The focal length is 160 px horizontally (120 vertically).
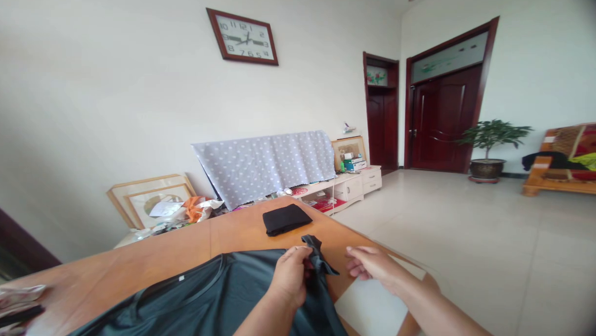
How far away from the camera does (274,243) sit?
52.2 centimetres

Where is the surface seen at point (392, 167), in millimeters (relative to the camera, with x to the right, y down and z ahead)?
(2178, -19, 3534)

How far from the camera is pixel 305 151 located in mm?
1664

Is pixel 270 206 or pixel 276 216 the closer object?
pixel 276 216

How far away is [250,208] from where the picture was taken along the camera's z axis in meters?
0.88

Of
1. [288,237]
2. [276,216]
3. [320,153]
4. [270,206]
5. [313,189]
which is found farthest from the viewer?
[320,153]

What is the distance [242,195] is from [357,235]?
115.8cm

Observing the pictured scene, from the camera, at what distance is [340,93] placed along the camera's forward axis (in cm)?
192.3

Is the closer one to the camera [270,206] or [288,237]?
[288,237]

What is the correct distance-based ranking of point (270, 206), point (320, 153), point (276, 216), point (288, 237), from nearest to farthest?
point (288, 237)
point (276, 216)
point (270, 206)
point (320, 153)

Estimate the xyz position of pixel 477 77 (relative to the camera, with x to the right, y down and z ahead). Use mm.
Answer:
(2151, -1438, 1906)

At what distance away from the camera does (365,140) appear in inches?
99.09

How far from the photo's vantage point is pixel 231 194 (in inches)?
54.31

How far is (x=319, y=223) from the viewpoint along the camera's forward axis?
59.1 centimetres

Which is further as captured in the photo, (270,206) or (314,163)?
(314,163)

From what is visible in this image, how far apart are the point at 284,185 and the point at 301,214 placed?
3.259 ft

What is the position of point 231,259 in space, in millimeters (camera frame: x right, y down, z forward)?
(-203, 377, 467)

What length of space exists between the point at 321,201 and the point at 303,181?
48.2cm

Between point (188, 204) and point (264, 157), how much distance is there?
31.82 inches

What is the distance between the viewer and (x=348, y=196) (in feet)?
6.26

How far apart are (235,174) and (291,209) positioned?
877mm

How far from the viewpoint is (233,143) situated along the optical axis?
1.32 m

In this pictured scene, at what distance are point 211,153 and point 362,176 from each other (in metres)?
1.71
